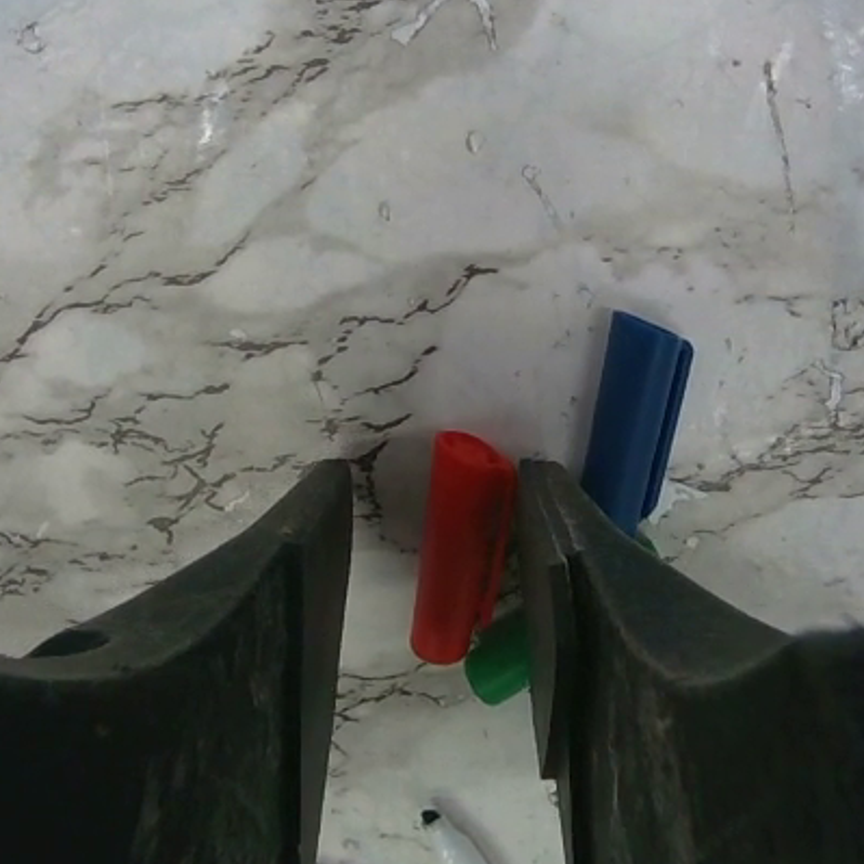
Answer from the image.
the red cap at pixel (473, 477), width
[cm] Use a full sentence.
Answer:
From the image, the width of the red cap at pixel (473, 477) is estimated at 1.4 centimeters.
